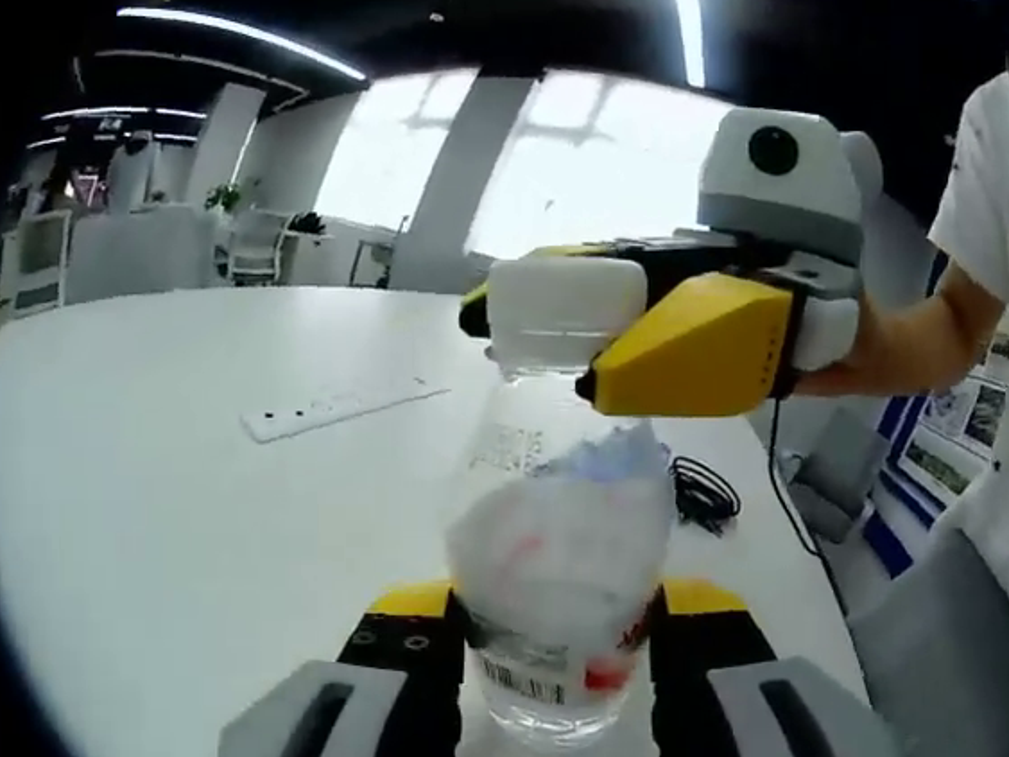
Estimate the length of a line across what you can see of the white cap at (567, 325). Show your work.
True size ≈ 2.2 cm
Edges: (567, 257), (567, 366)
Apparent size = 366 - 257 = 109 px
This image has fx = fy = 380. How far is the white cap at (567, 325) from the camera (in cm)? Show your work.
Distance = focal length * true size / apparent size = 380 * 2.2 / 109 = 7.7 cm
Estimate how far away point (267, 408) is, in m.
0.28
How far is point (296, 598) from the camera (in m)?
0.15
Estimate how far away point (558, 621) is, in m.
0.07
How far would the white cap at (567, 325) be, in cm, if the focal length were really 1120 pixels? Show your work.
Distance = focal length * true size / apparent size = 1120 * 2.2 / 109 = 22.6 cm
